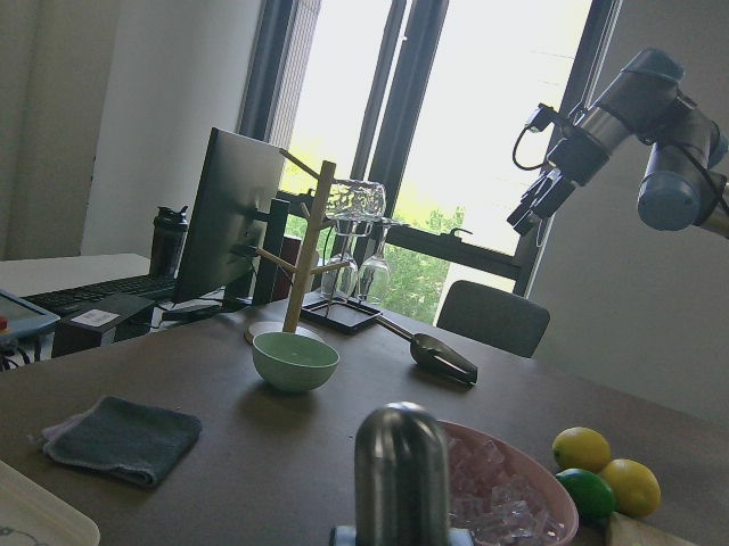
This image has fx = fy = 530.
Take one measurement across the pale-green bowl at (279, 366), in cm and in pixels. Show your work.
True size: about 12.8 cm
Edge pixels: (254, 362), (337, 362)
Size in pixels = 337 - 254 = 83 px
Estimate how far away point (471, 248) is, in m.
2.766
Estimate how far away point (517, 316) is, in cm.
218.7
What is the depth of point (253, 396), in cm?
73.9
